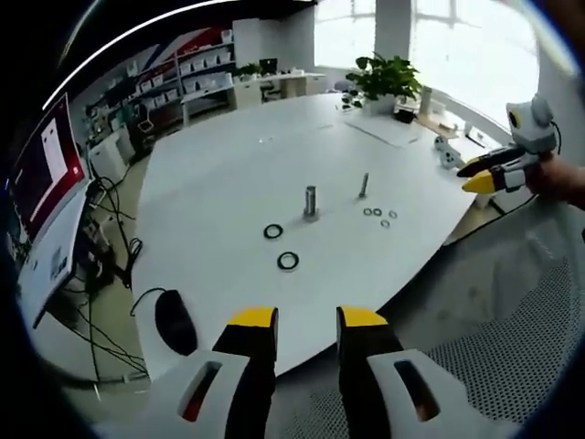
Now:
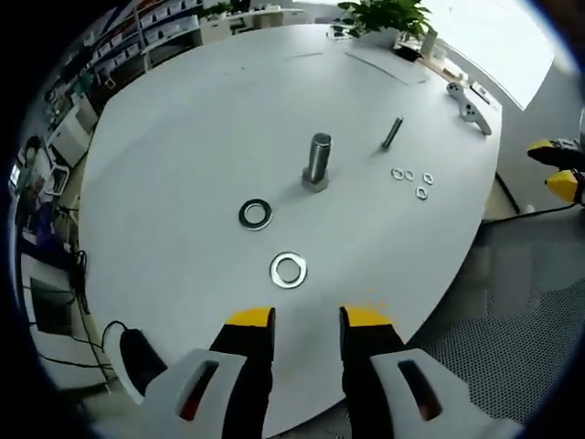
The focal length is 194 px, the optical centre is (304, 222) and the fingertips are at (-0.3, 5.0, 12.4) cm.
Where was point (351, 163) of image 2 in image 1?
[337, 204]
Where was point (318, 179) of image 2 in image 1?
[312, 214]
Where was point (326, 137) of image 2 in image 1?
[313, 188]
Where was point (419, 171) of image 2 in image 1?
[386, 209]
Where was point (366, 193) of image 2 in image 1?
[343, 223]
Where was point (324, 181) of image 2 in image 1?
[316, 215]
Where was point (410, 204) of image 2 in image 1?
[377, 231]
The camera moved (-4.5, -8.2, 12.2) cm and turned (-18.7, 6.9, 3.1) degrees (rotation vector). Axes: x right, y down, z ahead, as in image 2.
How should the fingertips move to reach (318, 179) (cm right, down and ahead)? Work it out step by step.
Match in image 1: (312, 214)
Lens distortion: small
With the camera's turn undone = (312, 214) rotated by (18.7, -6.9, -3.1) degrees = (286, 147)
Shift in x = 286 - 318 = -32 px
Pixels from centre = 286 - 304 = -18 px
Depth = (focal length * move right - pixels from centre * move ahead) / shift = (194 * (-4.5) - (-18) * 12.2) / (-32) = (-873 - (-219.6)) / (-32) = -653.4 / (-32) = 20.4 cm
Right of the camera = (x - centre x) * depth / focal length = (318 - 304) * 20.4 / 194 = 1.5 cm
Down from the camera = (y - centre y) * depth / focal length = (179 - 222) * 20.4 / 194 = -4.5 cm
From the fingertips = (right, down, depth) - fingertips = (1.5, -4.5, 20.4) - (-0.3, 5.0, 12.4) = (1.8, -9.5, 8.0) cm
Would the fingertips close on that exact spot? no
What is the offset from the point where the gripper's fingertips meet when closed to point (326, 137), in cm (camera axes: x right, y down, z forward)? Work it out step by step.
Match in image 1: (313, 188)
Lens distortion: small
With the camera's turn undone = (313, 188) rotated by (18.7, -6.9, -3.1) degrees = (285, 116)
Shift in x = 285 - 326 = -41 px
Pixels from centre = 285 - 304 = -19 px
Depth = (focal length * move right - pixels from centre * move ahead) / shift = (194 * (-4.5) - (-19) * 12.2) / (-41) = (-873 - (-231.8)) / (-41) = -641.2 / (-41) = 15.6 cm
Right of the camera ≈ 2.0 cm
Down from the camera ≈ -7.4 cm
From the fingertips = (right, down, depth) - fingertips = (2.0, -7.4, 15.6) - (-0.3, 5.0, 12.4) = (2.3, -12.4, 3.2) cm
Would the fingertips close on that exact spot? no
